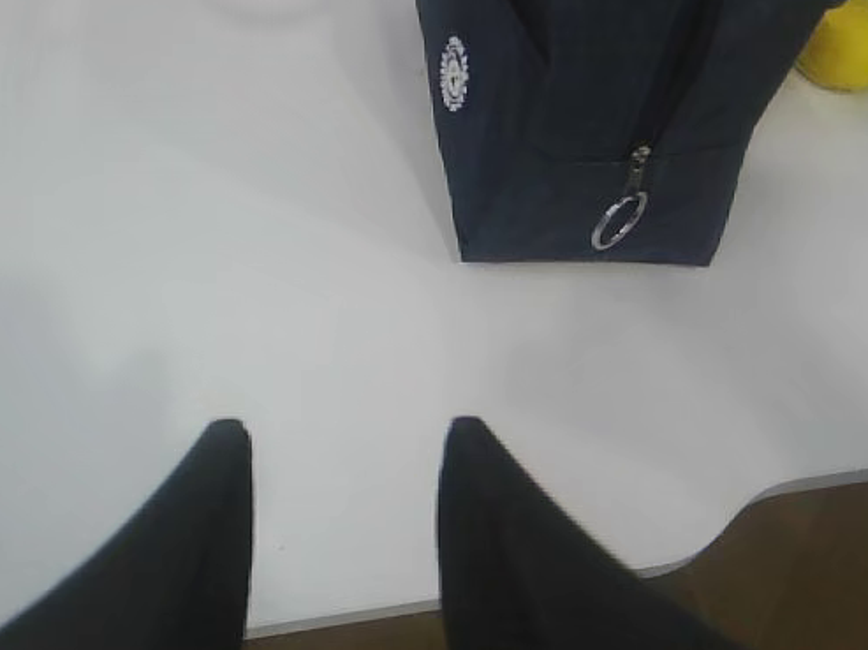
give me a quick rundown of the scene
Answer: A white tabletop fills most of the view, with two dark gripper fingers reaching in from the bottom. A navy bag with a zip and a white printed emblem sits at the top, and part of something yellow shows in the top right corner. Brown floor or another brown surface is visible past the table's edge at the bottom.
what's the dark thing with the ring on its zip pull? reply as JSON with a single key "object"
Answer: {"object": "navy blue zip bag"}
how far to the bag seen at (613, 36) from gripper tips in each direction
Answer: 109 millimeters right, then 31 millimeters up, then 258 millimeters forward
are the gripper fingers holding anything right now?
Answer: No, nothing between them.
